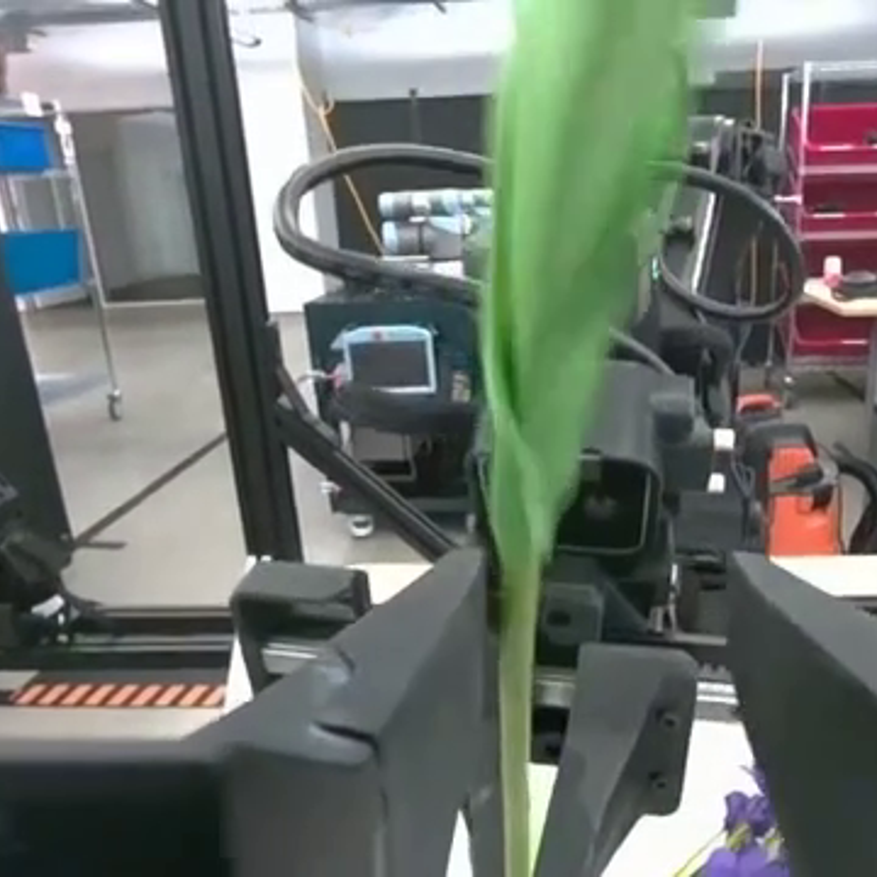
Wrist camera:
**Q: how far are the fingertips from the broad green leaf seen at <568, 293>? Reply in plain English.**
The broad green leaf seen at <568, 293> is located 4.0 centimetres from the end effector's fingertips.

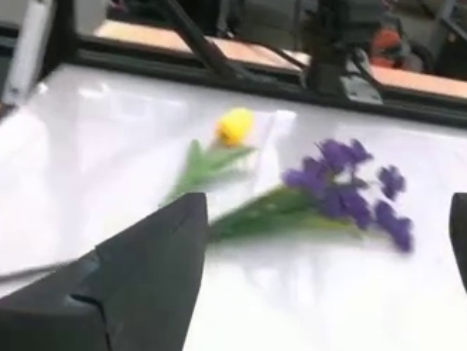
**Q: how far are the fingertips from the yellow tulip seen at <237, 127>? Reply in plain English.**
The yellow tulip seen at <237, 127> is located 42.2 centimetres from the end effector's fingertips.

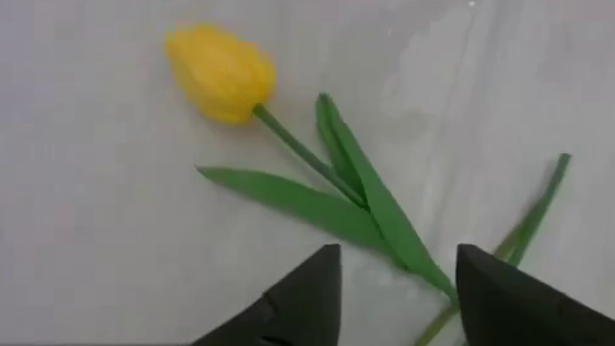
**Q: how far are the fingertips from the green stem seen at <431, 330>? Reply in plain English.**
The green stem seen at <431, 330> is located 9.0 centimetres from the end effector's fingertips.

